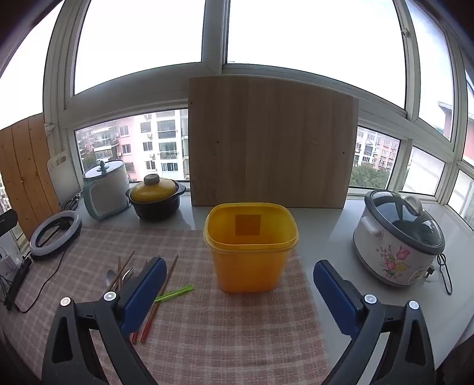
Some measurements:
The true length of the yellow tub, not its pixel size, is 17.0 cm.
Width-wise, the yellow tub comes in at 12.1 cm.
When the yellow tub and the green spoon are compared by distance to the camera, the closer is the yellow tub.
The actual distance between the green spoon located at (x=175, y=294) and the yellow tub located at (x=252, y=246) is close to 19.5 cm.
